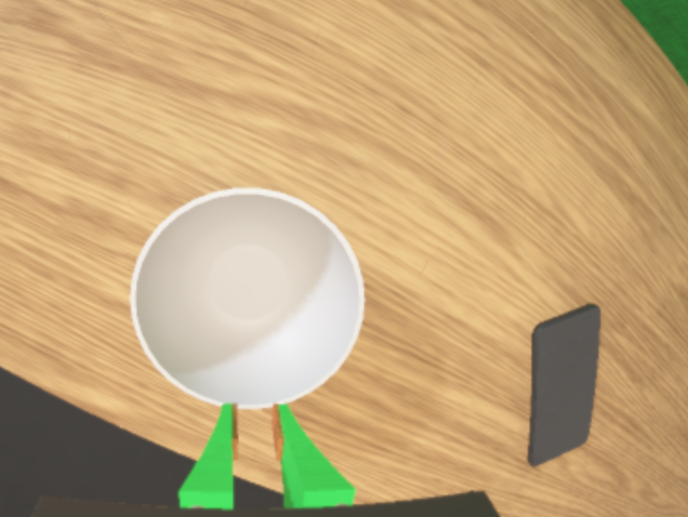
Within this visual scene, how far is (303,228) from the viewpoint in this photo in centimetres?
26.1

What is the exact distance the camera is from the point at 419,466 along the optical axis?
35.4 centimetres

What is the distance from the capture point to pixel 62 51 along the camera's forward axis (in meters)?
0.223

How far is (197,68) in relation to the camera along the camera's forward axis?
24.6 centimetres

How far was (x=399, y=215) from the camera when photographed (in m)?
0.295

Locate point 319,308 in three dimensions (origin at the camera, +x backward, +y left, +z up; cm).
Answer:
(-28.1, 1.6, -3.2)

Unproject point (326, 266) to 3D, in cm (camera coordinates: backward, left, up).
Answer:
(-27.1, 1.1, -0.5)

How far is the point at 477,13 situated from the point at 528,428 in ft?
1.138

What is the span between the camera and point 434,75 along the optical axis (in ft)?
0.909

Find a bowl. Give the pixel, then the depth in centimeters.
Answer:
[246, 297], 28.3 centimeters

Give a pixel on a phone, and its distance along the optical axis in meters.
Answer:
[563, 383], 0.352 meters

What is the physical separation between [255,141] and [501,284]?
0.677ft

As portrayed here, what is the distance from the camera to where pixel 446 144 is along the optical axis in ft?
0.950

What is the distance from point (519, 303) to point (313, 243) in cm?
17.7

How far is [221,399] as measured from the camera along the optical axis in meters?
0.247
